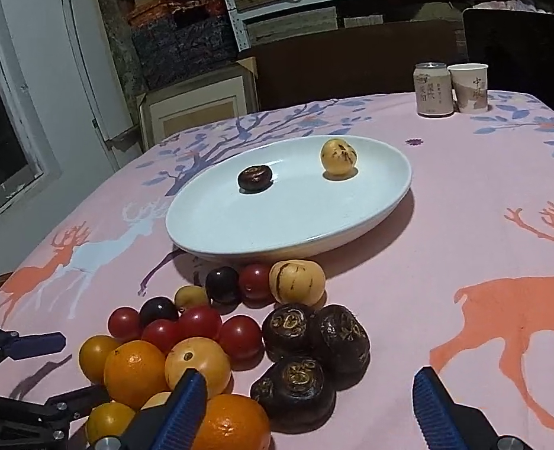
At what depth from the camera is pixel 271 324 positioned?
0.746ft

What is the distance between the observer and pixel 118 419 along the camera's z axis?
0.178 m

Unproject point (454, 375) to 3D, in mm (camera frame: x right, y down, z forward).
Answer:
(100, 83, 176)

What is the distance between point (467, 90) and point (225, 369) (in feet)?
1.879

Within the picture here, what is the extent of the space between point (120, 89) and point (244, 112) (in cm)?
71.2

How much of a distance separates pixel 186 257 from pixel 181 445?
0.957 ft

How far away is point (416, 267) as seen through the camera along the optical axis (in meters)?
0.264

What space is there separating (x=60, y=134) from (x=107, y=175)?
1.101 ft

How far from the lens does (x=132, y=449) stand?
0.230 ft

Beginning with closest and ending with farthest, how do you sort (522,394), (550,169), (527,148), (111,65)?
(522,394)
(550,169)
(527,148)
(111,65)

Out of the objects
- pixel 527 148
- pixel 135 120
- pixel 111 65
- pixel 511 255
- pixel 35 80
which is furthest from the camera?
pixel 135 120

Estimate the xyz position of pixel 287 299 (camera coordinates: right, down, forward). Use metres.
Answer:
(0.007, 0.051, 0.244)

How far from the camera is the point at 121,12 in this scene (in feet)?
5.173

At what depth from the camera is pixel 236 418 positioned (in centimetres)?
15.2

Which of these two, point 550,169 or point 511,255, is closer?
point 511,255

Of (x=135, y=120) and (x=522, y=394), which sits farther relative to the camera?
(x=135, y=120)

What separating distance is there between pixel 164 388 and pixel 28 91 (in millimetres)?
1584

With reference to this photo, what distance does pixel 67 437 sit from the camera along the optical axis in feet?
0.541

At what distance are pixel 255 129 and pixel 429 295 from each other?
558mm

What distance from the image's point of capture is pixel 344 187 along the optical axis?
0.392m

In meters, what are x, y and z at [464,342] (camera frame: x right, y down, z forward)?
(0.114, 0.069, 0.193)

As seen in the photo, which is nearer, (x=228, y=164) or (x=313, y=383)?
(x=313, y=383)

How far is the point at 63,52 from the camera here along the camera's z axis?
1.337m
